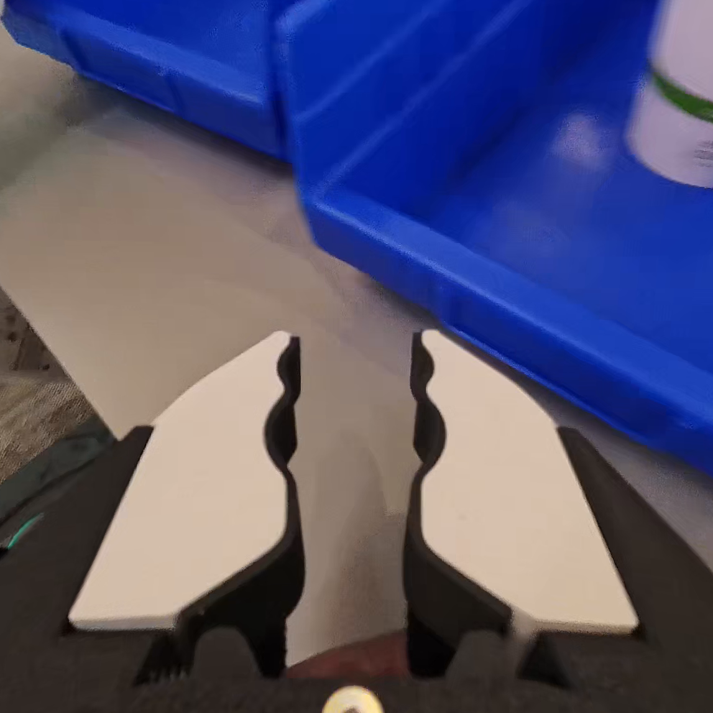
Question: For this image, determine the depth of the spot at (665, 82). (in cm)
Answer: about 21 centimetres

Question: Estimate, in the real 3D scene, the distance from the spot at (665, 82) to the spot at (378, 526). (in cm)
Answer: about 21 centimetres

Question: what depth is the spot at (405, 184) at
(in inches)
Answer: about 9 inches

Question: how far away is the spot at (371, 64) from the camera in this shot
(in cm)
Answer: about 18 centimetres

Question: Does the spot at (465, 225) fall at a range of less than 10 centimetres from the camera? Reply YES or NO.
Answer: NO

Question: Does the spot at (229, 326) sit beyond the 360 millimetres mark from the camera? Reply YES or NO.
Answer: NO

